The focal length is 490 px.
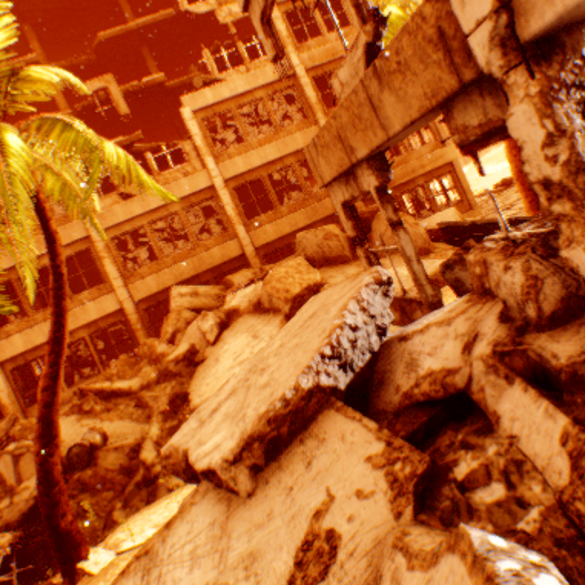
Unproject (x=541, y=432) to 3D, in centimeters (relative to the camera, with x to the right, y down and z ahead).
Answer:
(159, 87, 319)

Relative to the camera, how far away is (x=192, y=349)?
543 inches

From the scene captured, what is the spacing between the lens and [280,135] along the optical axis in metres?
19.8

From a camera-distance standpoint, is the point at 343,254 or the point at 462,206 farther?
the point at 462,206

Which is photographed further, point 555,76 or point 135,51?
point 135,51

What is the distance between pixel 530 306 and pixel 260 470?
2.63 m

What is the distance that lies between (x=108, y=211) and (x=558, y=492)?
1854 centimetres

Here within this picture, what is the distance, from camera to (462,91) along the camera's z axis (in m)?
3.39

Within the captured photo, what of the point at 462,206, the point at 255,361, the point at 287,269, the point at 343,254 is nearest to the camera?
the point at 255,361

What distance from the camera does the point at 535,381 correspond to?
12.0 feet

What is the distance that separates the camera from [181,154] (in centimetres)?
2367

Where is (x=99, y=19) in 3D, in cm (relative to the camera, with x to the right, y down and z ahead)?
(-1085, -1541, 2647)

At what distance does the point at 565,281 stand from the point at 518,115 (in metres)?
1.44

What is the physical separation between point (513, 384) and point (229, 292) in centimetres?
1366

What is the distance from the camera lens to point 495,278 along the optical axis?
411 cm

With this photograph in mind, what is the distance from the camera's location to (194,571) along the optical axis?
4.13 m

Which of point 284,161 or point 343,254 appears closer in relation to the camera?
point 343,254

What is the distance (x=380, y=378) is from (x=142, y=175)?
257 inches

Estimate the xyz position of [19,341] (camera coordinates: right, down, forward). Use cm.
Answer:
(-985, 165, 1854)

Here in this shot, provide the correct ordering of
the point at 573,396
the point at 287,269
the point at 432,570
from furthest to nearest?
the point at 287,269 → the point at 573,396 → the point at 432,570

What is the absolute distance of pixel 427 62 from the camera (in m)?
3.49

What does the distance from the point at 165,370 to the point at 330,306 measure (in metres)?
8.87

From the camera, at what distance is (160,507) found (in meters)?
8.81
